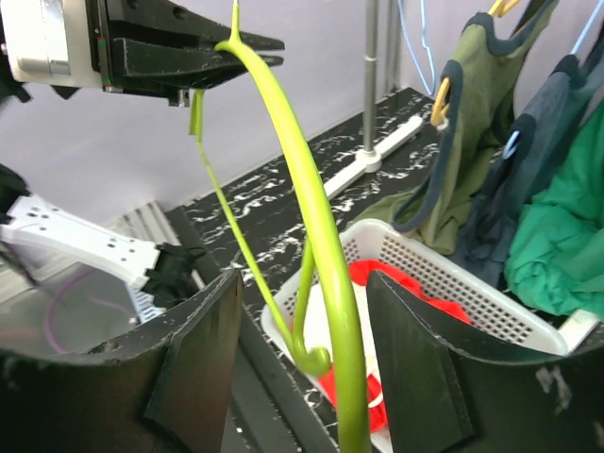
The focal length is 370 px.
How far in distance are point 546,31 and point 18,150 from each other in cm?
97.4

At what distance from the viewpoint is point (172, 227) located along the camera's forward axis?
0.815m

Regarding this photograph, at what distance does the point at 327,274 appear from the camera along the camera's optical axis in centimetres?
12.3

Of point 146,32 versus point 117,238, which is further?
point 117,238

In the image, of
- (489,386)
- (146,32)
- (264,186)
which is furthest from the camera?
(264,186)

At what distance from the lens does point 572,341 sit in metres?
0.544

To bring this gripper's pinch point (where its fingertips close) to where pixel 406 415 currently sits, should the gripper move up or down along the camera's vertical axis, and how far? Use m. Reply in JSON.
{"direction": "down", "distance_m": 0.028}

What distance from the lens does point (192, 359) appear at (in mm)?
88

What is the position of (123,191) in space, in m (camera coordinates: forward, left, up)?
(0.811, 0.403, 0.087)

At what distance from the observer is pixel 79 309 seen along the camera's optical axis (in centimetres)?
71.1

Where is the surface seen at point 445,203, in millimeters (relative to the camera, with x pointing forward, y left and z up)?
(507, -193, 37)

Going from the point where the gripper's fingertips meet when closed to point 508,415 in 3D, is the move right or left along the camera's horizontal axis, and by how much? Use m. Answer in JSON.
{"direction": "right", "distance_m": 0.031}

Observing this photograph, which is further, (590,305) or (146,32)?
(590,305)

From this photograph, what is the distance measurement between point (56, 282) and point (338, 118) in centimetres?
76.2

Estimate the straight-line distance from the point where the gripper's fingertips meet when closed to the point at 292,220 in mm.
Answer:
637

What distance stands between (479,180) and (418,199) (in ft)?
0.495

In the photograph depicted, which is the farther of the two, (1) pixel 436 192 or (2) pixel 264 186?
(2) pixel 264 186

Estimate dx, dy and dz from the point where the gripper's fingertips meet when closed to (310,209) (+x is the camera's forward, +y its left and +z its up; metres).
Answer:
(-0.018, -0.003, 0.027)

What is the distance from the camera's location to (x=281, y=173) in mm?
877

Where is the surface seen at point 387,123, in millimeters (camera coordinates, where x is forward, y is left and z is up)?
(945, -209, 275)

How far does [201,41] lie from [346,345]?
0.244 metres

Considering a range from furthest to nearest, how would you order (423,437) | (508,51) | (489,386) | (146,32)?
1. (508,51)
2. (146,32)
3. (423,437)
4. (489,386)

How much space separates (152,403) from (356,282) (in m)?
0.555

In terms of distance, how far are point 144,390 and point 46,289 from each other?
858 millimetres

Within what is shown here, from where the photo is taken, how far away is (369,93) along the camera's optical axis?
28.03 inches

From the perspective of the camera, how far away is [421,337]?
82 millimetres

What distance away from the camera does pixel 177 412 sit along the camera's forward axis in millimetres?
79
